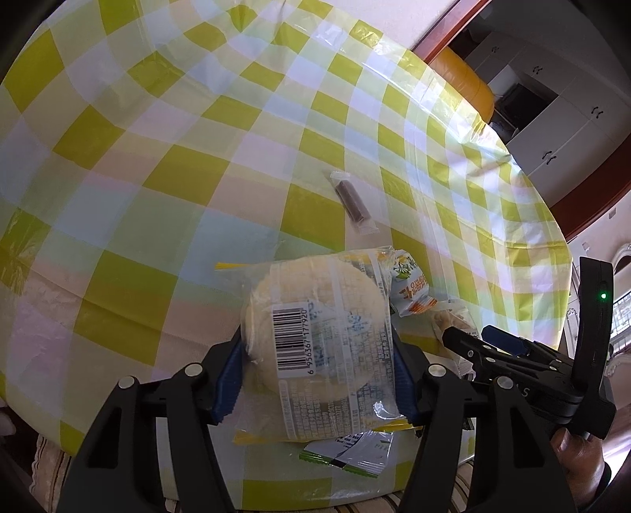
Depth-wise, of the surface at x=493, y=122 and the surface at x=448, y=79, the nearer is the surface at x=448, y=79.
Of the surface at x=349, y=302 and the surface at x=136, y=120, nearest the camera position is the surface at x=349, y=302.
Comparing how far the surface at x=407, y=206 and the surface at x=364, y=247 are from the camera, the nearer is the surface at x=364, y=247.
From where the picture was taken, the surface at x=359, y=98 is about 335 mm away.
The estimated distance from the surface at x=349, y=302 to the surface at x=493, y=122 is 3173 mm.
